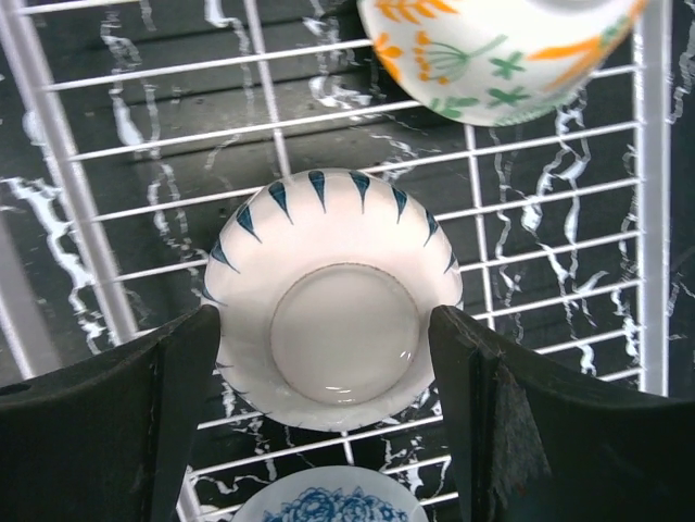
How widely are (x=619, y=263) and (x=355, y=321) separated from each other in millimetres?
213

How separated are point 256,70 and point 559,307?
22.6 centimetres

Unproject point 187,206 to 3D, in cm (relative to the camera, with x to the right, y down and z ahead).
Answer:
(-8.4, -3.1, 22.3)

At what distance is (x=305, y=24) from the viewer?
210 millimetres

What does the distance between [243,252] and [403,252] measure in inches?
2.03

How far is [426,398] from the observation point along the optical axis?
0.272 metres

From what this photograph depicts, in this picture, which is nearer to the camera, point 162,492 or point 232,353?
point 162,492

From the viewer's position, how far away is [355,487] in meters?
0.211

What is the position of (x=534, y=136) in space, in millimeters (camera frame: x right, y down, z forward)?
(106, -73, 241)

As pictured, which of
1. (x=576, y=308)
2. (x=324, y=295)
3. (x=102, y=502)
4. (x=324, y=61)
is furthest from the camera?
(x=576, y=308)

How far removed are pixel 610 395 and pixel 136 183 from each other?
22.1cm

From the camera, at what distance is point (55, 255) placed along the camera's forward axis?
0.220 m

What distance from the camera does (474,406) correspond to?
0.105m

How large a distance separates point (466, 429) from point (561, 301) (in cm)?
19.1

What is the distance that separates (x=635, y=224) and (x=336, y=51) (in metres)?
0.209

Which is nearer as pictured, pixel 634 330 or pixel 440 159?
pixel 440 159

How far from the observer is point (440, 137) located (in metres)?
0.234

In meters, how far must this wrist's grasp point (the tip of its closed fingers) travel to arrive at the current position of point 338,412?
0.038

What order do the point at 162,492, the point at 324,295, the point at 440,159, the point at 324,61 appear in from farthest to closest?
the point at 440,159
the point at 324,61
the point at 324,295
the point at 162,492

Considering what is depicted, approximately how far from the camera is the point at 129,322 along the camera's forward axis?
0.610 ft

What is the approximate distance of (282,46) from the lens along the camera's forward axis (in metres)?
0.212

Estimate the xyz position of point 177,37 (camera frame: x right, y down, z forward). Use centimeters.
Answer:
(-8.3, -11.0, 20.4)

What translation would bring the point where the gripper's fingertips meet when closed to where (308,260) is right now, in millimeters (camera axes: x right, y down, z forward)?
(-4, -18, -13)

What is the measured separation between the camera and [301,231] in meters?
0.134

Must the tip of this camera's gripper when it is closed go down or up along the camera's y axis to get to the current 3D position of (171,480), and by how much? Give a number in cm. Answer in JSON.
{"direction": "down", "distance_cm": 3.6}

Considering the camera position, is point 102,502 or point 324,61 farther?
point 324,61

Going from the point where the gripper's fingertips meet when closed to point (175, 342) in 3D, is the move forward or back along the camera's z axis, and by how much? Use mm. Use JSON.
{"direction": "back", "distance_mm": 43}
